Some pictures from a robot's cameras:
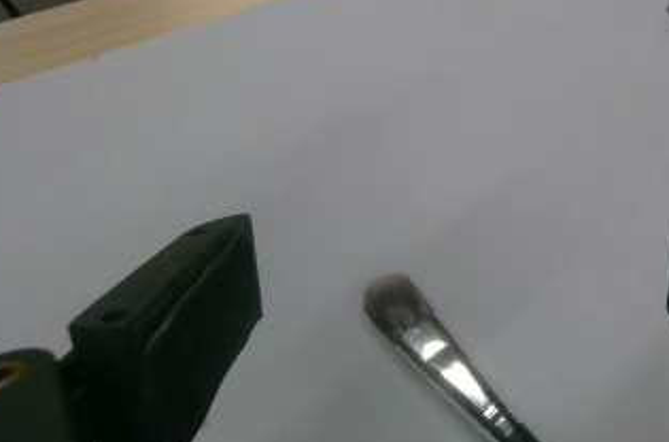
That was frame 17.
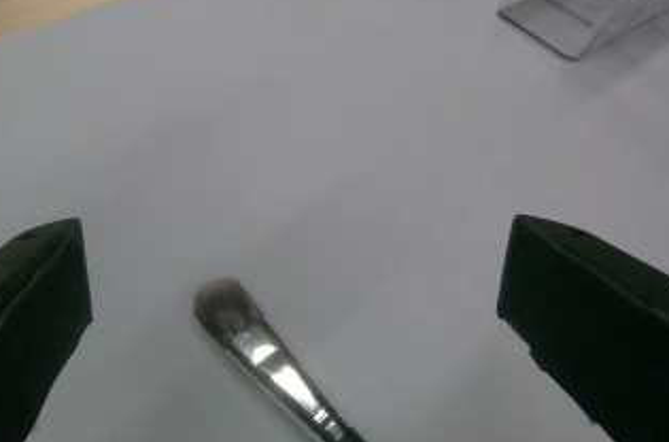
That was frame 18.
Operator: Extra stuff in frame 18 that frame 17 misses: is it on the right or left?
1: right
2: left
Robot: 1: right
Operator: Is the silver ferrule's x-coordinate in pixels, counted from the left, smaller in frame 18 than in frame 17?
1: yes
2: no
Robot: 1: yes
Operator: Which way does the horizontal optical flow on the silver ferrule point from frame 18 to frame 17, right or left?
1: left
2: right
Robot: 2: right
